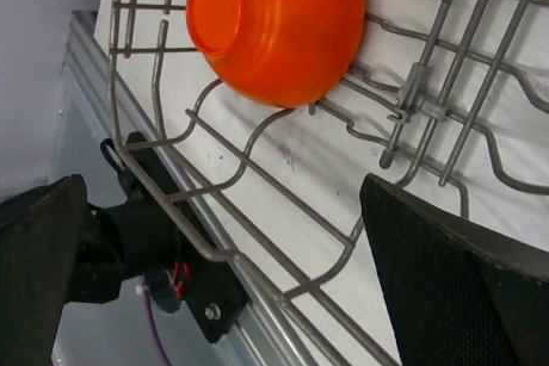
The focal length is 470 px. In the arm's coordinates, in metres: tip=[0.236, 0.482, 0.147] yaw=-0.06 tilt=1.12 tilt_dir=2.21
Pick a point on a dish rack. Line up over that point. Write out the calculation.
Dish rack: pixel (460, 88)
Where the gripper would land: (431, 136)
Error right in the image ~ 0.012 m
Error up in the image ~ 0.024 m
Image right, in the arm's axes = (cos(yaw), sin(yaw)) = (cos(-0.06), sin(-0.06)) = (0.998, -0.060)
Image up, in the arm's axes = (-sin(yaw), cos(yaw)) = (0.060, 0.998)
Move = error right * image right + error up * image up = 0.012 * (0.998, -0.060) + 0.024 * (0.060, 0.998) = (0.013, 0.023) m
Goal = tip + move = (0.236, 0.482) + (0.013, 0.023) = (0.249, 0.505) m
Distance to move = sqrt(0.013**2 + 0.023**2) = 0.026 m
Lined up to begin with (within 0.02 m)? 0.026 >= 0.02, so no
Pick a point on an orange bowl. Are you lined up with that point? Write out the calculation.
Orange bowl: pixel (275, 7)
Where the gripper would land: (431, 136)
Error right in the image ~ -0.052 m
Error up in the image ~ 0.061 m
Image right, in the arm's axes = (cos(yaw), sin(yaw)) = (cos(-0.06), sin(-0.06)) = (0.998, -0.060)
Image up, in the arm's axes = (-sin(yaw), cos(yaw)) = (0.060, 0.998)
Move = error right * image right + error up * image up = -0.052 * (0.998, -0.060) + 0.061 * (0.060, 0.998) = (-0.048, 0.064) m
Goal = tip + move = (0.236, 0.482) + (-0.048, 0.064) = (0.188, 0.546) m
Distance to move = sqrt((-0.048)**2 + 0.064**2) = 0.080 m
Lined up (within 0.02 m)? 0.080 >= 0.02, so no
